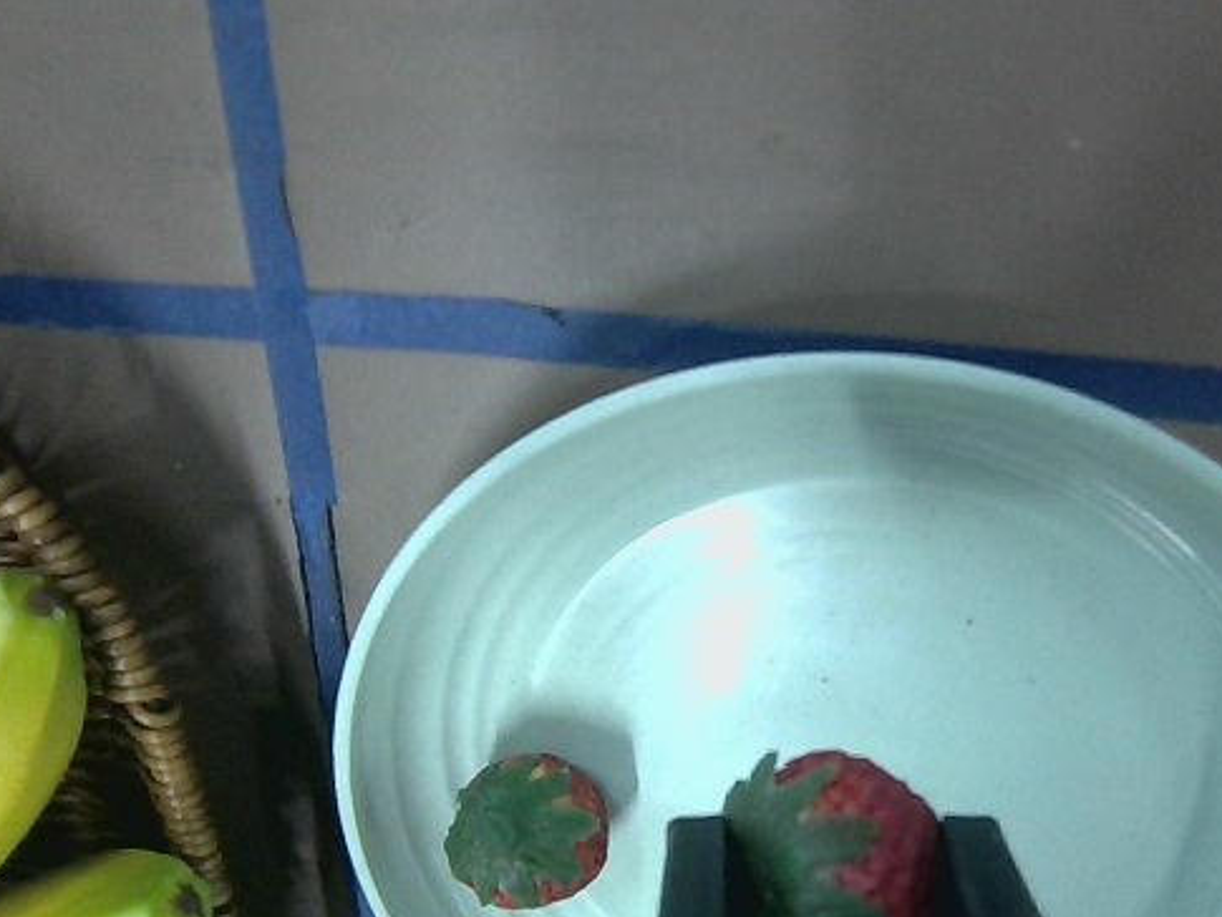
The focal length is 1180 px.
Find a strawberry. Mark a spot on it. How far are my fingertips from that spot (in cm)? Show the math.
Where the fingertips would meet: pixel (836, 882), depth ≈ 15.9 cm
Strawberry: pixel (830, 870), depth ≈ 13.9 cm
Forward = object depth - fingertip depth = 13.9 - 15.9 = -2.0 cm
Right of the fingertips ≈ -0.2 cm
Down from the fingertips ≈ -0.6 cm
Total distance = √(forward² + right² + down²) = √((-2.0)² + (-0.2)² + (-0.6)²) = 2.1 cm
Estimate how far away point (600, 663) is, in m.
0.22
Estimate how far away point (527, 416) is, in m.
0.21
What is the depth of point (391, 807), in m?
0.23
